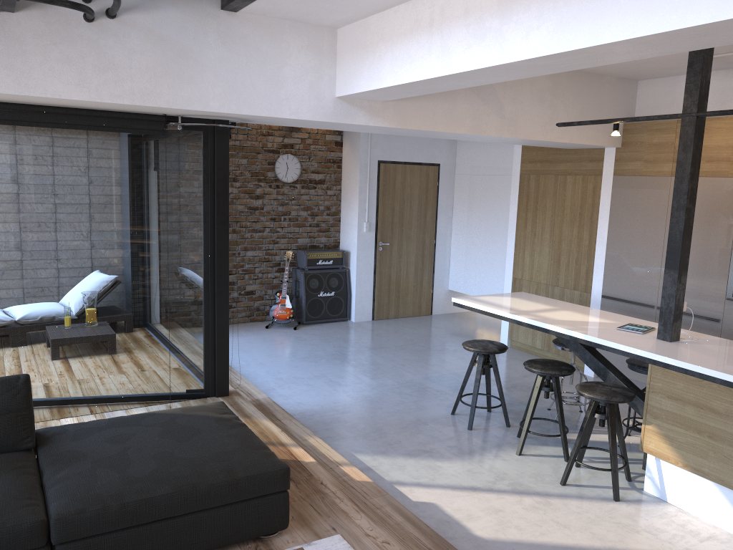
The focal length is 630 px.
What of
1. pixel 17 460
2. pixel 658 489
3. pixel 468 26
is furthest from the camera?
pixel 658 489

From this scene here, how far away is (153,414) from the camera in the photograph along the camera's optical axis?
3433 mm

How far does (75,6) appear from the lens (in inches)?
129

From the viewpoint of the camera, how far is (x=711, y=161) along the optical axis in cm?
520

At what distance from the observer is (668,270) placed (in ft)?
13.3

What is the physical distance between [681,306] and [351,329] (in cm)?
453

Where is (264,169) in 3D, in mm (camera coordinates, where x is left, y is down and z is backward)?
(1278, -1445, -7949)

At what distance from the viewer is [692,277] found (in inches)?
213

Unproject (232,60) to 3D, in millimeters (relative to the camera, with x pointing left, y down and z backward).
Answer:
(836, -1404, -3974)

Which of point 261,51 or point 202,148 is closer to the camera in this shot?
point 261,51

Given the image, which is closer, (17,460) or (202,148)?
(17,460)

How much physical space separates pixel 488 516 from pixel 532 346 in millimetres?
3742

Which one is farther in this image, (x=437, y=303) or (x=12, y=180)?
(x=437, y=303)

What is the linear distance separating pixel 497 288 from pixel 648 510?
470 centimetres

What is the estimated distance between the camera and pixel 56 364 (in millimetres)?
4540

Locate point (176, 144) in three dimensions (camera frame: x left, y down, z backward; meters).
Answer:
(1.34, -0.99, -4.49)

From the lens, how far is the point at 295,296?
828 centimetres

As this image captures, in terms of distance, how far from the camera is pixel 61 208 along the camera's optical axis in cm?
438

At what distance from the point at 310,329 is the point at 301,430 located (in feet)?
11.5

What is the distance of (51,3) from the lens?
3212 millimetres

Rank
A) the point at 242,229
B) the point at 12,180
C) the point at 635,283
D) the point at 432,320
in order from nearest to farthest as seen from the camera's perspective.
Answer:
the point at 12,180
the point at 635,283
the point at 242,229
the point at 432,320

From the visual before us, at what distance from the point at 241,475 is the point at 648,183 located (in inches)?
180

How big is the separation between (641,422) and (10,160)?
485 centimetres
